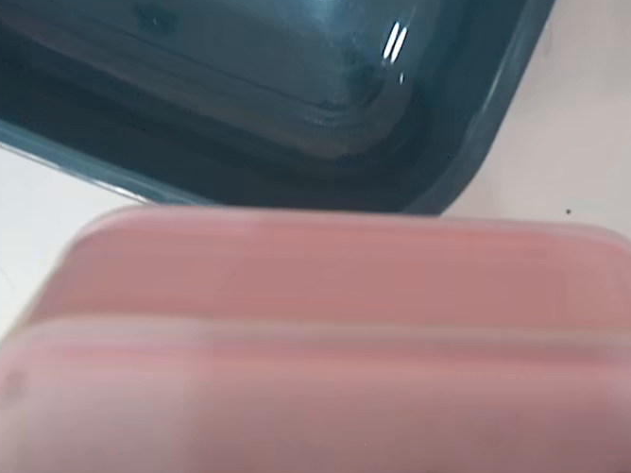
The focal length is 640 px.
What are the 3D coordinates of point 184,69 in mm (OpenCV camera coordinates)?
(-52, -63, 250)

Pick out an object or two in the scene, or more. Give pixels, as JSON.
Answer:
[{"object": "case", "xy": [340, 448]}]

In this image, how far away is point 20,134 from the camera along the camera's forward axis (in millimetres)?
185

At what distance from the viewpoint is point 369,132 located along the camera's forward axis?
0.819ft

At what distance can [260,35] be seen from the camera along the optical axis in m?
0.245

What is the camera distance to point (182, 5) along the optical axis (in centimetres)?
24.5

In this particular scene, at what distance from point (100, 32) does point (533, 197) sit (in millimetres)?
184

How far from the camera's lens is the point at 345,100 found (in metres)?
0.247

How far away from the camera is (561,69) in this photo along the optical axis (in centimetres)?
23.9

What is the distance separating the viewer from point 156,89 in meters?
0.252

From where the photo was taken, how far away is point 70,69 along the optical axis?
247 millimetres

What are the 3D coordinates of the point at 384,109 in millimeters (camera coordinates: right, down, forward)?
(28, -47, 247)
